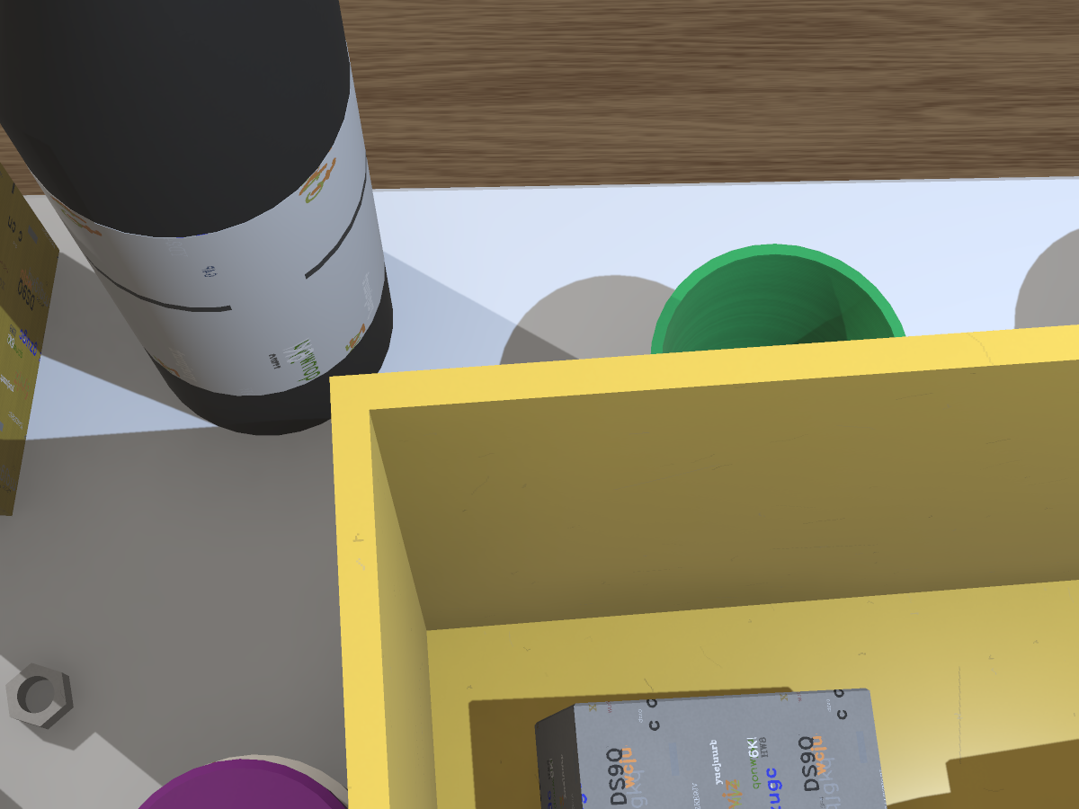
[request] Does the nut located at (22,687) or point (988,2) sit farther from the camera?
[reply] point (988,2)
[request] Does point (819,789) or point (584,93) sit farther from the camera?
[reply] point (584,93)
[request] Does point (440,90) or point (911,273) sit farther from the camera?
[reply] point (440,90)
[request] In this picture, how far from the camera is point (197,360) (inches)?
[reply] 16.2 in
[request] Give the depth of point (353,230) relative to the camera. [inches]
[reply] 15.2 in
